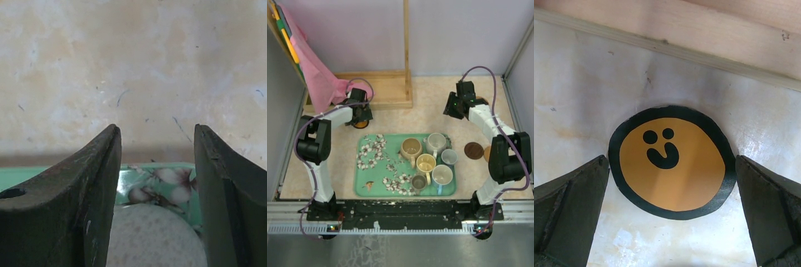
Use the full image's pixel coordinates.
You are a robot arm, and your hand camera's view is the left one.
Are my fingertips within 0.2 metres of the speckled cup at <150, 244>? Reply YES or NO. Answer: YES
